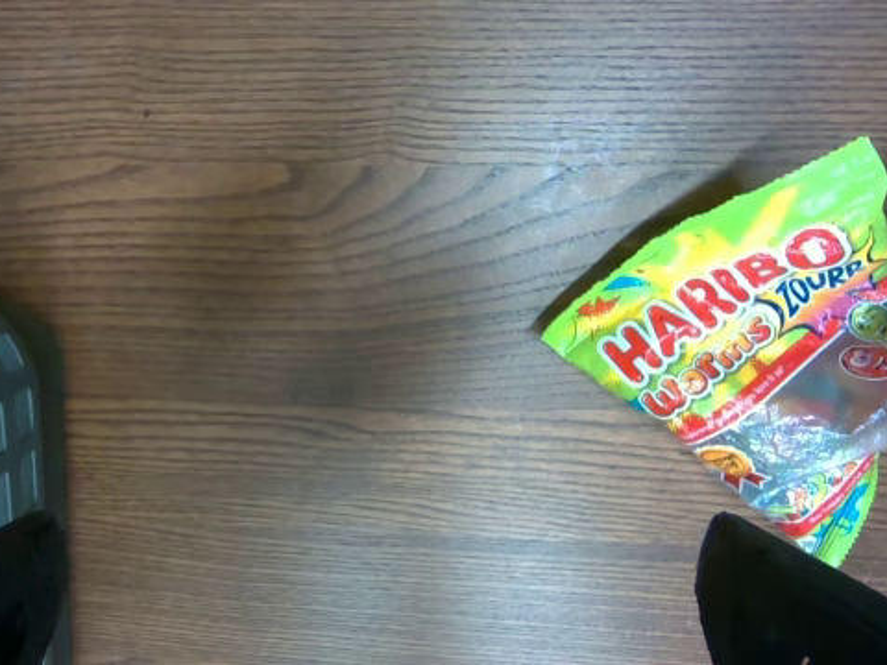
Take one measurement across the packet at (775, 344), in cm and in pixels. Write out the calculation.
Actual size: about 12.3 cm
Endpoints: (689, 450), (882, 214)
Apparent size = sqrt((882 - 689)^2 + (450 - 214)^2) = 305 px
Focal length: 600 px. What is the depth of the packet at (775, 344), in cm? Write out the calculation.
Depth = focal length * actual size / apparent size = 600 * 12.3 / 305 = 24.2 cm
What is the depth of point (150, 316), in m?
0.311
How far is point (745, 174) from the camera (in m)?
0.274
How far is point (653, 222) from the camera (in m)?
0.281
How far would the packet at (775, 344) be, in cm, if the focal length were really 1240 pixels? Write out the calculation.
Depth = focal length * actual size / apparent size = 1240 * 12.3 / 305 = 50.0 cm
